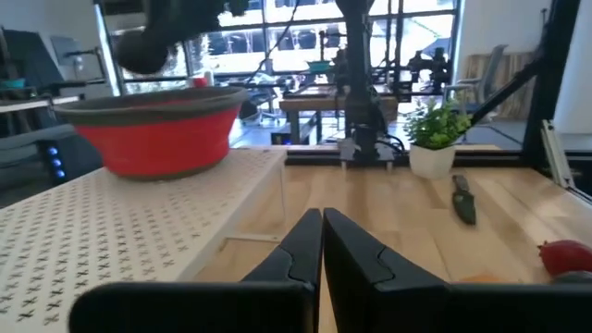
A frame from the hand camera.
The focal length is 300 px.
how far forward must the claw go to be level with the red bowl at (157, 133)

approx. 170 mm

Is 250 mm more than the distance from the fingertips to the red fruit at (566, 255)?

no

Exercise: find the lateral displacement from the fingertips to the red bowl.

left by 139 mm

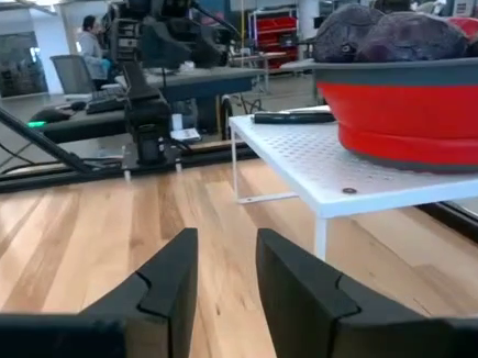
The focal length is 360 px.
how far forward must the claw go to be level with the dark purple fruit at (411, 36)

approx. 137 mm

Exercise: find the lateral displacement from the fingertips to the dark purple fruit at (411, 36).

right by 121 mm

